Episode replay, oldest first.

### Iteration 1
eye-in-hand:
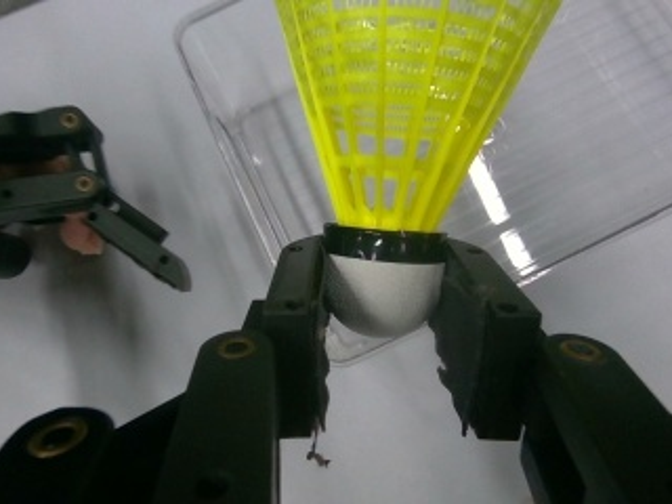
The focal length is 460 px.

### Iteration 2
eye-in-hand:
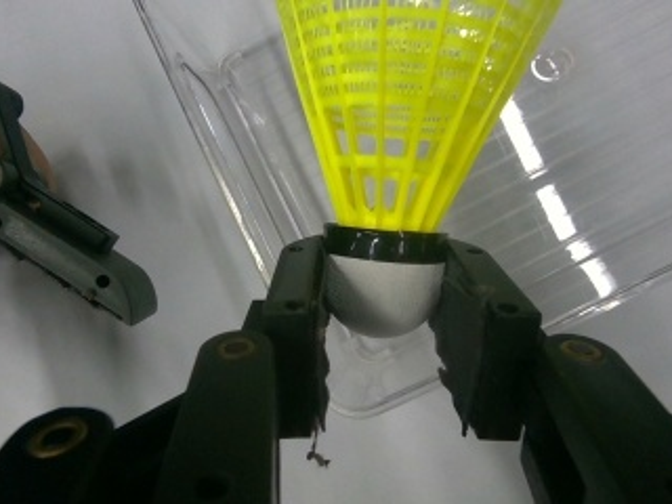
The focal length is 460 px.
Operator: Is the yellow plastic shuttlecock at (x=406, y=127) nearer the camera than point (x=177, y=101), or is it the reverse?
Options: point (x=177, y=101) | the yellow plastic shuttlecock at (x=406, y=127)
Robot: the yellow plastic shuttlecock at (x=406, y=127)
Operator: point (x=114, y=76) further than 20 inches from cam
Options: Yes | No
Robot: No
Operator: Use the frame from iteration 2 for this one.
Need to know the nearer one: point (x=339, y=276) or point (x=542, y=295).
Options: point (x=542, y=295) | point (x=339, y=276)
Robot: point (x=339, y=276)
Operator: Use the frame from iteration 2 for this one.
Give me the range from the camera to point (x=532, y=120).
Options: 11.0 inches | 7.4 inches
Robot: 7.4 inches
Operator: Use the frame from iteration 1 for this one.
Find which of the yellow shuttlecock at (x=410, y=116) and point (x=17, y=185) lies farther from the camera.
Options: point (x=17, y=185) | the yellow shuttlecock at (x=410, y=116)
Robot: point (x=17, y=185)
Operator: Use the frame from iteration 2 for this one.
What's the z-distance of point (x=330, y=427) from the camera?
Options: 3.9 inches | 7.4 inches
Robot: 7.4 inches
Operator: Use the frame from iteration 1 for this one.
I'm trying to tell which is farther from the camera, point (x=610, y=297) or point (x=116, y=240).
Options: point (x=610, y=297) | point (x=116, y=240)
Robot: point (x=610, y=297)
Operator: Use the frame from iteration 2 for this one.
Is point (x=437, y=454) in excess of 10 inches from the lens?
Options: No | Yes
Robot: No
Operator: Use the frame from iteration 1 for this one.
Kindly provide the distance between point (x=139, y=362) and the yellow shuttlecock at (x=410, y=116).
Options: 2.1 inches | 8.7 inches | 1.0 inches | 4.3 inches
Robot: 8.7 inches
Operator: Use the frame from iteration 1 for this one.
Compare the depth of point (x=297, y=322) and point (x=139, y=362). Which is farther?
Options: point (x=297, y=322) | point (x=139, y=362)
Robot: point (x=139, y=362)
